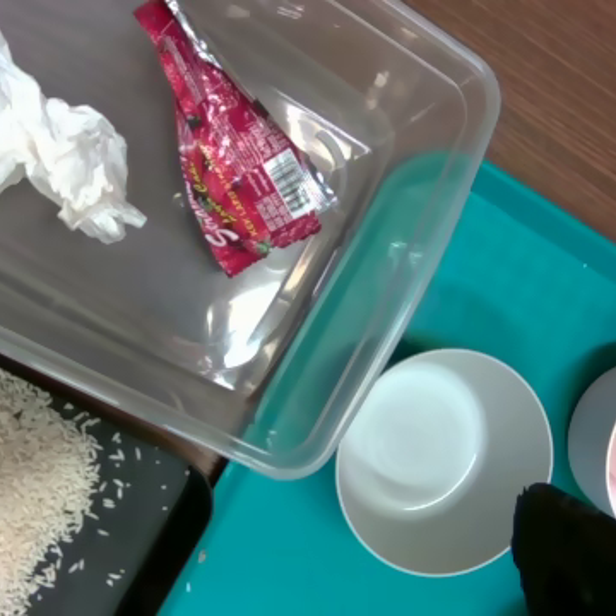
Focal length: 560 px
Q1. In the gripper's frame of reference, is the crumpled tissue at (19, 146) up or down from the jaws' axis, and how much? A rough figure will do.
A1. Up by 3 cm.

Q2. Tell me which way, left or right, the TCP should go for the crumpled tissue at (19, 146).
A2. Left.

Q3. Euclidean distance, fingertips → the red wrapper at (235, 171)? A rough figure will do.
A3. 21 cm.

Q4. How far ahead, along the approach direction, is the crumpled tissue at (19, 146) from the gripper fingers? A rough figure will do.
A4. 18 cm.

